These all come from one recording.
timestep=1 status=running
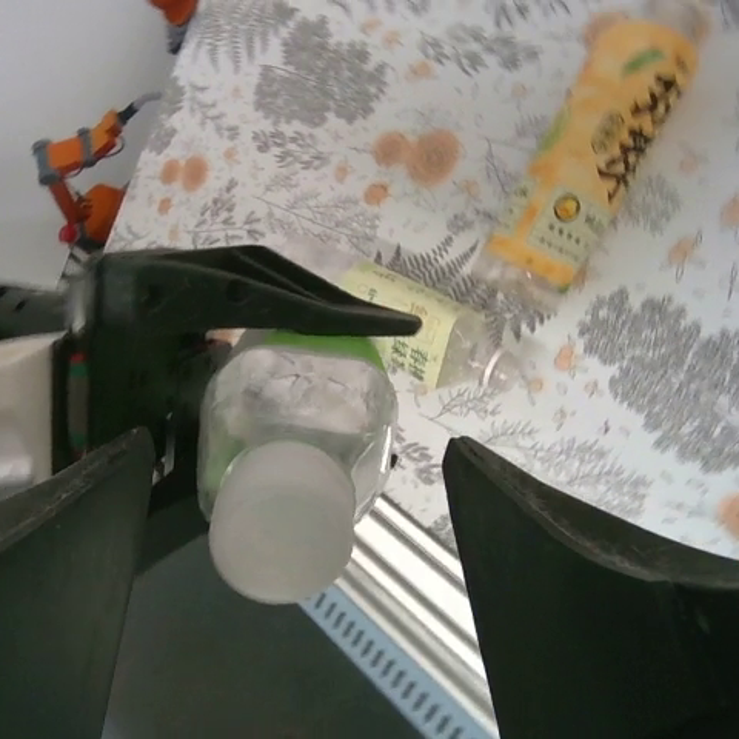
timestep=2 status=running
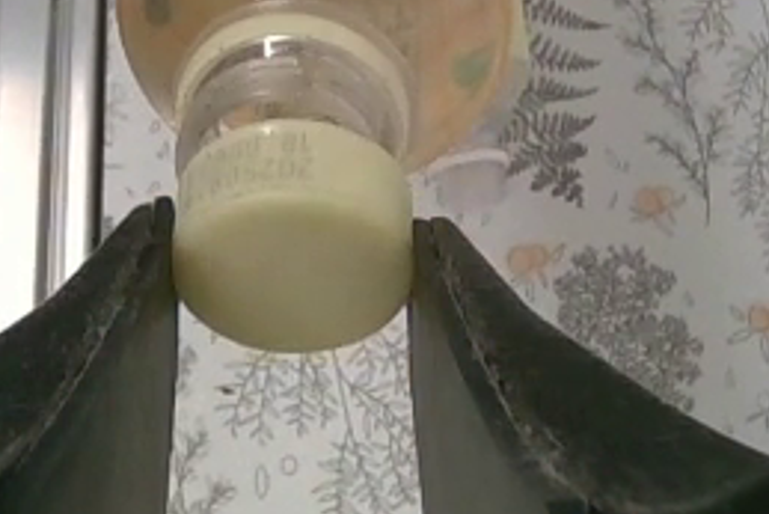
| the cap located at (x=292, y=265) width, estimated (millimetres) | 28 |
